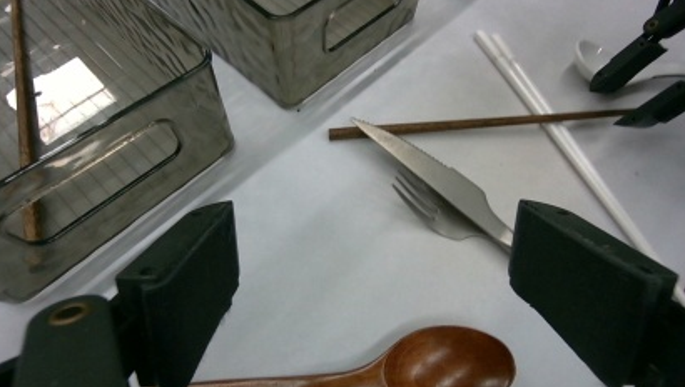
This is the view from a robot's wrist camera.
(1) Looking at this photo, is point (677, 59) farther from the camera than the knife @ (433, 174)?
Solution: Yes.
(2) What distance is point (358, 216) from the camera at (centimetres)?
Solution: Depth: 22.9 cm.
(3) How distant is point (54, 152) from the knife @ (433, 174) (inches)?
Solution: Looks like 7.5 in.
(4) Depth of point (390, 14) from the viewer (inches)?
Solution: Estimated at 10.8 in.
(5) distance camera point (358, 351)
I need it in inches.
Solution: The depth is 7.7 in.
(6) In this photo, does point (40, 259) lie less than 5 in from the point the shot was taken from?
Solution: No.
